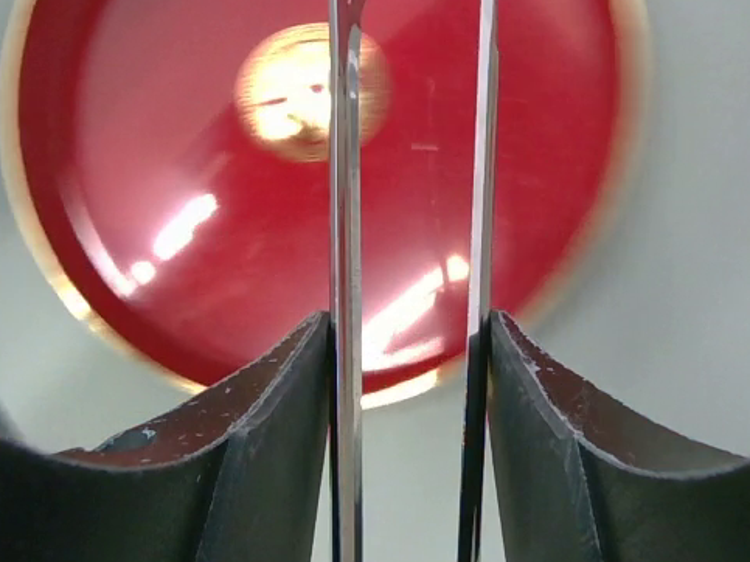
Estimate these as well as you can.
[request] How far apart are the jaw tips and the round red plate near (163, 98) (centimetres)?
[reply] 23.1 cm
